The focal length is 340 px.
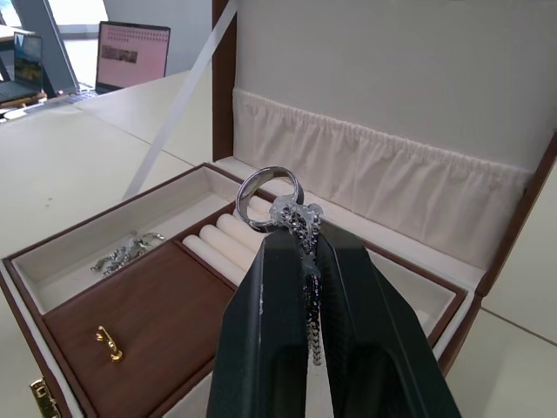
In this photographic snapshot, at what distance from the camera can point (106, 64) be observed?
112.9 cm

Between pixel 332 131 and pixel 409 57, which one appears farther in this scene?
pixel 332 131

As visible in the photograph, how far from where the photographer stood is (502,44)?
0.492ft

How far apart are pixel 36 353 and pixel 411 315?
17.3 cm

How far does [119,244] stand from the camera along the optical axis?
24.3 cm

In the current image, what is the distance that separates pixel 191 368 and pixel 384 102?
17.0cm

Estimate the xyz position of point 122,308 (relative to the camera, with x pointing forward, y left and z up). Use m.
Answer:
(0.165, 0.076, -0.049)

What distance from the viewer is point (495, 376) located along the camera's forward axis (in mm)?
187

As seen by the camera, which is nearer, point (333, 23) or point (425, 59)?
point (425, 59)

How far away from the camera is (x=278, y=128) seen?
0.255 meters

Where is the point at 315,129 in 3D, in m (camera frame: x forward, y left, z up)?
(0.232, -0.026, 0.054)

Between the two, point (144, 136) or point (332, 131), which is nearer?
point (332, 131)

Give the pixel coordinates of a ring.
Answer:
(267, 198)

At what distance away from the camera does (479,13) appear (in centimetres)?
15.1

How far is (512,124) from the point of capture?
15.6 cm

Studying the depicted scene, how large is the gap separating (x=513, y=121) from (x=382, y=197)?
7.9 cm

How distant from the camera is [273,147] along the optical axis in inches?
10.39

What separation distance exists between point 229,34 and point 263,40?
3.2 cm
